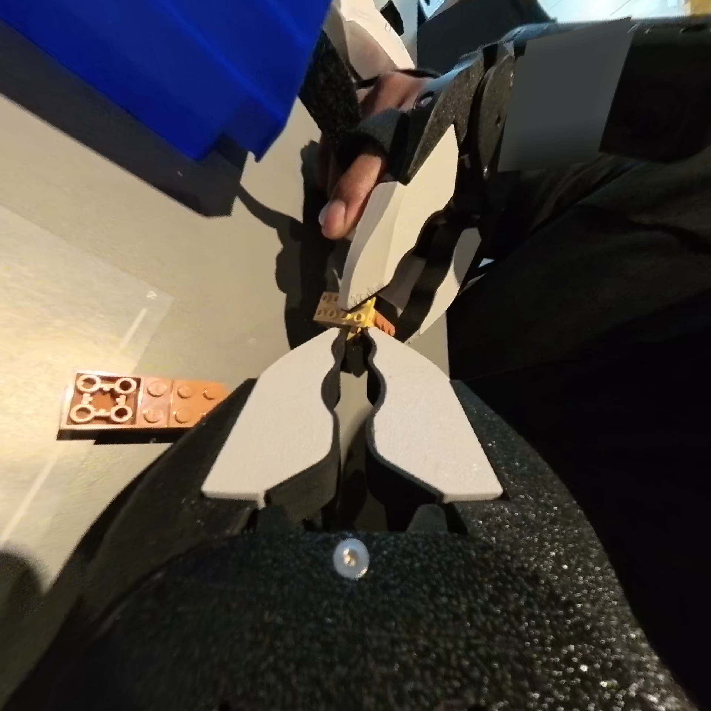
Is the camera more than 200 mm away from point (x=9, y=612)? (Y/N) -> N
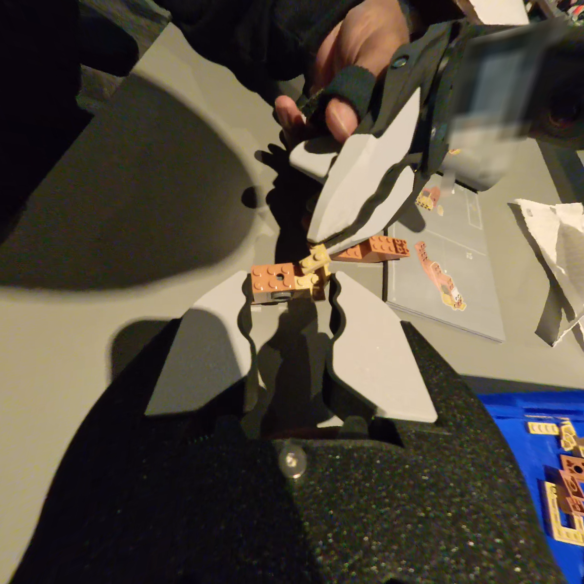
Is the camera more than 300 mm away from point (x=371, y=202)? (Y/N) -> N
